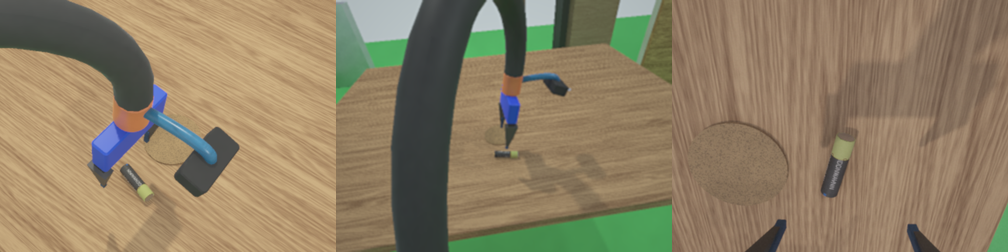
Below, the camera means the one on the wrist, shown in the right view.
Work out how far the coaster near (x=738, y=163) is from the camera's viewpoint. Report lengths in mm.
222 millimeters
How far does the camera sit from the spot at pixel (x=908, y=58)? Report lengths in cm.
18.8 centimeters
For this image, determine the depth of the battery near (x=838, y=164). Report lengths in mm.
207 millimeters
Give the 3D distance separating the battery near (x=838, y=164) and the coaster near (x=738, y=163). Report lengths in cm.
9.9 centimeters
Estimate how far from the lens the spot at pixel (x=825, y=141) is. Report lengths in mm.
218 millimeters
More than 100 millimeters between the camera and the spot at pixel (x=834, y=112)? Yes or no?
yes
